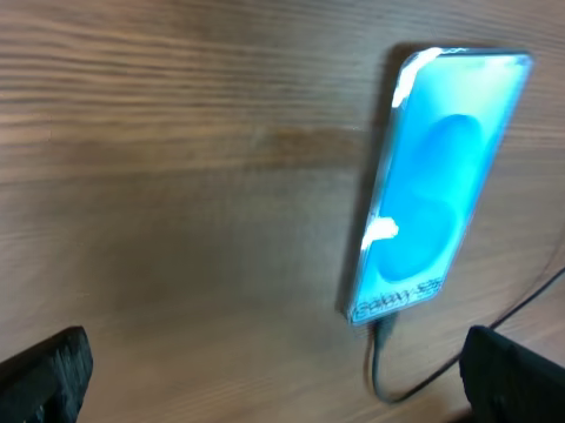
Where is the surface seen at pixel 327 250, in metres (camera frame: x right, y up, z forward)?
(0.021, -0.019, 0.180)

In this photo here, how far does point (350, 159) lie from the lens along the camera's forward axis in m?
0.157

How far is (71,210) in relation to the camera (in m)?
0.114

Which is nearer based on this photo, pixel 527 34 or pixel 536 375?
pixel 536 375

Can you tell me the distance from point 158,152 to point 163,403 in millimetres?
130

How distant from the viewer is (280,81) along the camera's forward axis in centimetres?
12.5

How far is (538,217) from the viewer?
271 millimetres

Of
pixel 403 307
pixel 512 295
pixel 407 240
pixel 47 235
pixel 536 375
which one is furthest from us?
pixel 512 295

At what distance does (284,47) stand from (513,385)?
0.107 metres

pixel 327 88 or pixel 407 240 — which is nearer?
pixel 327 88

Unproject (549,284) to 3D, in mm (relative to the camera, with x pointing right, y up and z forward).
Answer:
(249, -69, 356)

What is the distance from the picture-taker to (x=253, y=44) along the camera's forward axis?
0.114 meters

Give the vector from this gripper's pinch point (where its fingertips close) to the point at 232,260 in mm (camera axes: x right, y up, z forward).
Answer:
(-18, 14, 60)

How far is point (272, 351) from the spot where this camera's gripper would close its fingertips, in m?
0.114

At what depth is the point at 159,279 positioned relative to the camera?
143 mm

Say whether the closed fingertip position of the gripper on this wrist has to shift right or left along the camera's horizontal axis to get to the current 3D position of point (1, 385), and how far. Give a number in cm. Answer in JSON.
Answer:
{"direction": "left", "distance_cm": 4.7}

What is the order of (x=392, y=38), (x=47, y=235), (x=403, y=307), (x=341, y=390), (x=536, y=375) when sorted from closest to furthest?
(x=536, y=375), (x=47, y=235), (x=392, y=38), (x=403, y=307), (x=341, y=390)

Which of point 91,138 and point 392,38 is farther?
point 392,38

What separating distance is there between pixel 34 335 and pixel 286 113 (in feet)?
0.382

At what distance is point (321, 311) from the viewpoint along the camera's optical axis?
20.4 centimetres

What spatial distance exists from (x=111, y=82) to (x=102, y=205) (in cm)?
3.8

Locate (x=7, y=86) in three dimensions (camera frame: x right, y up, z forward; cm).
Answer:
(-6.7, 3.1, 9.2)

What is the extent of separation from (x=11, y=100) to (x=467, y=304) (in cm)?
30.4

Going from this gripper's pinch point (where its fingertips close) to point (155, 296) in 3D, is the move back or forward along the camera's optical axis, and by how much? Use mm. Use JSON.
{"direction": "forward", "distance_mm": 51}

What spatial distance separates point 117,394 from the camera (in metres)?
0.164

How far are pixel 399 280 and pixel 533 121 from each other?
112mm

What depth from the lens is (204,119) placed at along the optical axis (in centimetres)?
11.9
